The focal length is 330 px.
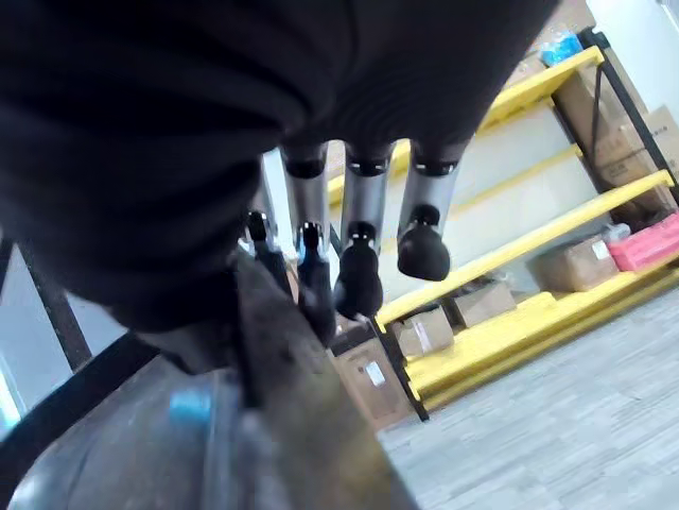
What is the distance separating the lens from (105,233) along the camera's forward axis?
0.226 feet

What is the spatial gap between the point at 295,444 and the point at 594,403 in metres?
1.288

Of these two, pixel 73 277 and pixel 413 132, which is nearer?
pixel 73 277

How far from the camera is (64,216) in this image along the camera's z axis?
65 mm

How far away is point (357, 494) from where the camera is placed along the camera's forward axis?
0.094m

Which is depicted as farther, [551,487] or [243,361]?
[551,487]

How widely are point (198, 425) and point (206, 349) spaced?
5.5 cm

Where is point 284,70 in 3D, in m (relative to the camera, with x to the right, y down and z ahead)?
(-0.007, -0.037, 0.061)

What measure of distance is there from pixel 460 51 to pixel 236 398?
112 mm

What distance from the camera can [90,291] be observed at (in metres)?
0.083

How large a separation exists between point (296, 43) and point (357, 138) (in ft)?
0.195

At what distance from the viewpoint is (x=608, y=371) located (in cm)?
112.0

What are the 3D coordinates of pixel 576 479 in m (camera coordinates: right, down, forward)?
(0.598, 0.490, 0.788)

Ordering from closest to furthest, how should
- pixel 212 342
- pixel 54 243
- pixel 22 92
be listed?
pixel 22 92
pixel 54 243
pixel 212 342

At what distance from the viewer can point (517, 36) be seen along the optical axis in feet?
0.282

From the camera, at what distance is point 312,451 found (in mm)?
80

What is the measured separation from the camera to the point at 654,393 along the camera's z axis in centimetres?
92.7

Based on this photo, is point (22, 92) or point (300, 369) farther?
point (300, 369)

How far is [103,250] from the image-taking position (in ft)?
0.234

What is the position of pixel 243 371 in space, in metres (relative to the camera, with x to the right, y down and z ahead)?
(-0.023, 0.028, 0.094)

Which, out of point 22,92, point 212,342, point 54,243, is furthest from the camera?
point 212,342

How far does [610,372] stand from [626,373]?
4.9 cm

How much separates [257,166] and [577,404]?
51.93 inches
